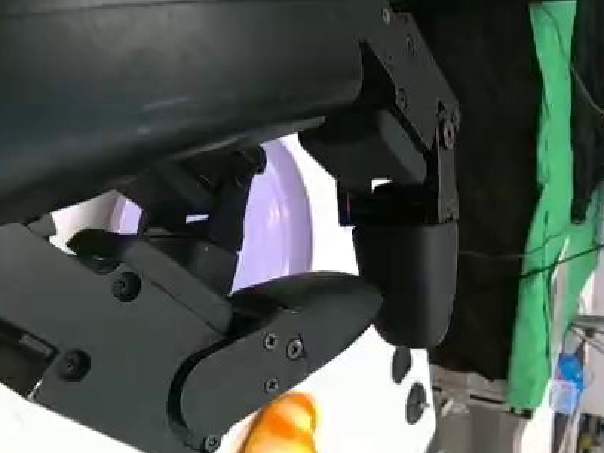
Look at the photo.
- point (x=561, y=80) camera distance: 0.938m
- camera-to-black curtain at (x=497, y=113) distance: 0.888m
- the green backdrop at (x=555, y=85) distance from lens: 0.899m
